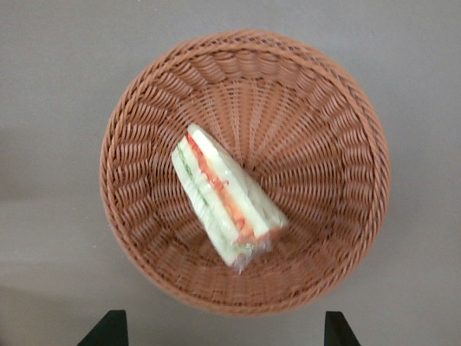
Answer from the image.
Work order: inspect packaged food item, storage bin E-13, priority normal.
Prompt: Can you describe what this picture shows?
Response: A sandwich in clear plastic wrap lies in a round brown basket on a grey surface, with two dark gripper tips at the bottom edge.

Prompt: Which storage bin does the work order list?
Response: Bin E-13

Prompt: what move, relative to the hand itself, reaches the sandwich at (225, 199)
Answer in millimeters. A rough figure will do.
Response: Left: 11 mm, up: 37 mm, forward: 138 mm.

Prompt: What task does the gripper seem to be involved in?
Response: It seems to be picking up a wrapped sandwich from a basket or placing it there.

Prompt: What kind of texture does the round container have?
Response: A woven, wicker-like texture

